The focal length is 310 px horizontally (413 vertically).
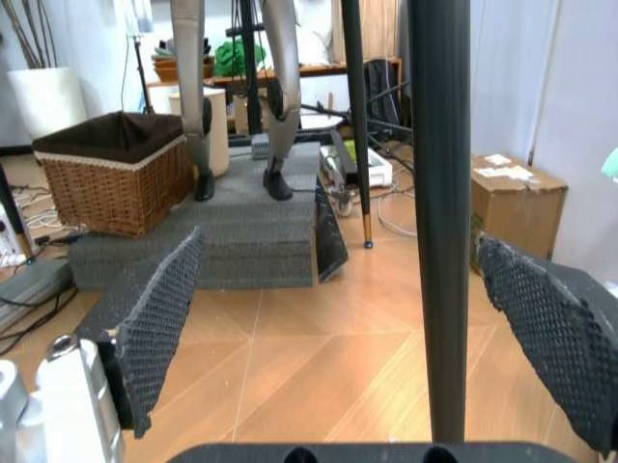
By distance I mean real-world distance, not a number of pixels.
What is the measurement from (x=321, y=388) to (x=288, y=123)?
607 millimetres

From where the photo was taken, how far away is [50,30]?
2325mm

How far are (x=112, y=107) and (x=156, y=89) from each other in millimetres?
675

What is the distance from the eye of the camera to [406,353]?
0.694m

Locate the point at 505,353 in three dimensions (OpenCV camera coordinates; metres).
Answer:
(0.434, 0.204, 0.675)

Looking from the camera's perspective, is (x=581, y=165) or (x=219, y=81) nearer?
(x=581, y=165)

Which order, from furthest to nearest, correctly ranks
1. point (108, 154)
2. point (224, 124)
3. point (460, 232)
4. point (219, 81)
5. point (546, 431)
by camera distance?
point (219, 81), point (224, 124), point (108, 154), point (546, 431), point (460, 232)

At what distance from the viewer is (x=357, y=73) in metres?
0.860

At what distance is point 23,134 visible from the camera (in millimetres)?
2534

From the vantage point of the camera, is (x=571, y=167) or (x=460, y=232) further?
(x=571, y=167)

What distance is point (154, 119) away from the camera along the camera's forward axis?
1.232 metres

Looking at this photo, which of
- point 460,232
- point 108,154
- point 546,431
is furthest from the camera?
point 108,154

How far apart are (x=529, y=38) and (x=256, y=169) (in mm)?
1058

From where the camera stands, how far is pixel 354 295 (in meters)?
0.863

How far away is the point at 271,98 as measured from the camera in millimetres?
954

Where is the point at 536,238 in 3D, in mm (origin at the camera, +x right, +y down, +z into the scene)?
(635, 20, 856)

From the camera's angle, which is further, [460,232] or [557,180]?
[557,180]

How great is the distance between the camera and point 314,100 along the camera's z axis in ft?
7.069

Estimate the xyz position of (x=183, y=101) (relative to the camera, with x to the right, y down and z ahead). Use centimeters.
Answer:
(-37.1, -28.9, 93.4)

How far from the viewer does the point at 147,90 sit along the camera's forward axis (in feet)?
6.685

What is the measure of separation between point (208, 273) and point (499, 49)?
113.1 centimetres

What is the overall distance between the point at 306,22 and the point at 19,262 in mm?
2004

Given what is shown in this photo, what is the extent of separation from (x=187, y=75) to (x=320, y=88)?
1.357 m
